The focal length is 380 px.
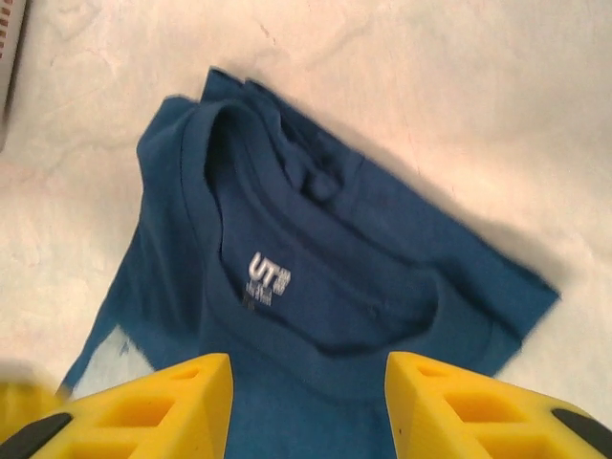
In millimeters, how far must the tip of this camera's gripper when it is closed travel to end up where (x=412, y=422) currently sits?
29

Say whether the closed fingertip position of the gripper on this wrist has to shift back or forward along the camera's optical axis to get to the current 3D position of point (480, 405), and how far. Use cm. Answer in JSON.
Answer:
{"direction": "back", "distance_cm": 2.2}

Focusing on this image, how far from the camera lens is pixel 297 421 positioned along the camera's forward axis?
210 millimetres

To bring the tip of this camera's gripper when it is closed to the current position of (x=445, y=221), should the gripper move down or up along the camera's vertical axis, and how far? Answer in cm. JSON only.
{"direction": "up", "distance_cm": 3.9}

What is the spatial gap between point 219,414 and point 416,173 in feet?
0.464

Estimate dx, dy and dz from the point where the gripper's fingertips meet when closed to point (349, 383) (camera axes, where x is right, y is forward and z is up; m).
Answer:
(0.023, 0.097, -0.043)

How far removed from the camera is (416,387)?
70 mm

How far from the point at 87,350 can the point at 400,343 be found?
25.0 cm

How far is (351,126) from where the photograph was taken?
0.199 m

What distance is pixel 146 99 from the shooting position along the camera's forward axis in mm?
287

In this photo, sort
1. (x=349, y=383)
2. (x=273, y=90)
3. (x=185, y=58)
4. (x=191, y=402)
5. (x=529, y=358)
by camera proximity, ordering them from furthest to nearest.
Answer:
(x=185, y=58) > (x=273, y=90) > (x=349, y=383) > (x=529, y=358) > (x=191, y=402)

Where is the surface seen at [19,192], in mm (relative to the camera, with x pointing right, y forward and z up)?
(-298, 394, 40)

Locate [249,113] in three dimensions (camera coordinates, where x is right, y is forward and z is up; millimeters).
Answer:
(-30, 212, 66)

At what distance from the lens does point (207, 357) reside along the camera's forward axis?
0.286 feet

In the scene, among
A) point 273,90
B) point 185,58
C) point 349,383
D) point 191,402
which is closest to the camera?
point 191,402

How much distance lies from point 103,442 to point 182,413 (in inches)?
0.48

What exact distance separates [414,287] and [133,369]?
0.208 meters

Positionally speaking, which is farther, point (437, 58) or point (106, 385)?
point (106, 385)

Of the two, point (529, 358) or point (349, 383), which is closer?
point (529, 358)

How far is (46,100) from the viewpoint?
36.6 cm

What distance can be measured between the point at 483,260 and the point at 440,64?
0.093 m

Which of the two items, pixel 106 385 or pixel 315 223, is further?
pixel 106 385

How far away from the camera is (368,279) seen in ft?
0.612

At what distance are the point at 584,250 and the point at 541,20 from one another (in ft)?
0.317

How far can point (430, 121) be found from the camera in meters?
0.178

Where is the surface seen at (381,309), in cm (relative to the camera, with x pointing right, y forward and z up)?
(3.9, 18.4, -3.8)

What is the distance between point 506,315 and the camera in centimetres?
15.8
